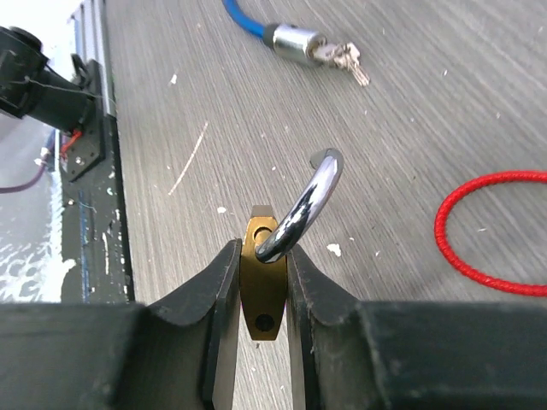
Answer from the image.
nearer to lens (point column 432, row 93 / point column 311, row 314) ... Point column 311, row 314.
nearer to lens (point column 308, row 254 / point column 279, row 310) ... Point column 279, row 310.
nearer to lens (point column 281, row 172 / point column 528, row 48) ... Point column 528, row 48.
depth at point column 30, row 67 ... 371 mm.
